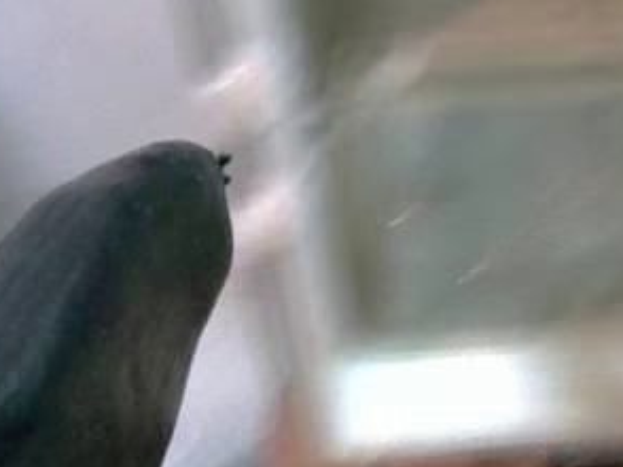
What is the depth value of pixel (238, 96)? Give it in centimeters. 45.8 centimeters from the camera.
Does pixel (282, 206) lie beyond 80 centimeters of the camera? no
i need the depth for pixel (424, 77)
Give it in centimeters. Roughly 53.9 centimeters from the viewpoint.
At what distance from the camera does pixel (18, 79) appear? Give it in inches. Pixel (18, 79) sits about 38.8 inches away.
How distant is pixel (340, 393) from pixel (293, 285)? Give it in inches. Around 4.4 inches, point to point.
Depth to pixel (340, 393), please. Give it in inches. That's 24.0 inches.
